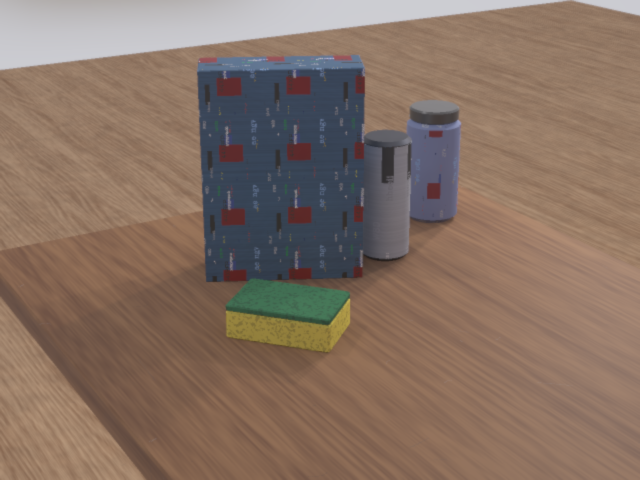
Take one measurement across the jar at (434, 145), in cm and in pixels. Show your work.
Physical span ≈ 14.1 cm
Edges: (434, 100), (434, 222)
Span in the image = 222 − 100 = 122 px
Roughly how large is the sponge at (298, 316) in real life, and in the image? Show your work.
Physical span ≈ 11.9 cm
Edges: (226, 306), (349, 323)
Span in the image = √((349 − 226)² + (323 − 306)²) = 124 px
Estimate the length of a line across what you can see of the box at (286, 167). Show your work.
Physical span ≈ 16.2 cm
Edges: (201, 169), (363, 167)
Span in the image = √((363 − 201)² + (169 − 167)²) = 162 px
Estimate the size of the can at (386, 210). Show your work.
Physical span ≈ 13.9 cm
Edges: (385, 260), (388, 130)
Span in the image = √((388 − 385)² + (260 − 130)²) = 130 px
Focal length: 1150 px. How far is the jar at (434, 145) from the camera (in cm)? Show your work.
Depth = focal length × physical span ÷ span in the image = 1150 × 14.1 ÷ 122 = 132.9 cm
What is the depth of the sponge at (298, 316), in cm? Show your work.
Depth = focal length × physical span ÷ span in the image = 1150 × 11.9 ÷ 124 = 110.4 cm
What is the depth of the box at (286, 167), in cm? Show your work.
Depth = focal length × physical span ÷ span in the image = 1150 × 16.2 ÷ 162 = 115.0 cm
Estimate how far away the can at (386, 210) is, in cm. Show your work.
Depth = focal length × physical span ÷ span in the image = 1150 × 13.9 ÷ 130 = 123.0 cm
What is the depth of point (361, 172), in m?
1.151
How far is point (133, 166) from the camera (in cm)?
415.4
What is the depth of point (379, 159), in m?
1.189
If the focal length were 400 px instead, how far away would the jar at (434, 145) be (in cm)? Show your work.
Depth = focal length × physical span ÷ span in the image = 400 × 14.1 ÷ 122 = 46.2 cm
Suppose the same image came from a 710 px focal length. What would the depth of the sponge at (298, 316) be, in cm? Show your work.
Depth = focal length × physical span ÷ span in the image = 710 × 11.9 ÷ 124 = 68.1 cm
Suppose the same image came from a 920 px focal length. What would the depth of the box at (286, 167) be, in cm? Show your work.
Depth = focal length × physical span ÷ span in the image = 920 × 16.2 ÷ 162 = 92.0 cm
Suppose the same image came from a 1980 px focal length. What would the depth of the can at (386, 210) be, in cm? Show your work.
Depth = focal length × physical span ÷ span in the image = 1980 × 13.9 ÷ 130 = 211.7 cm
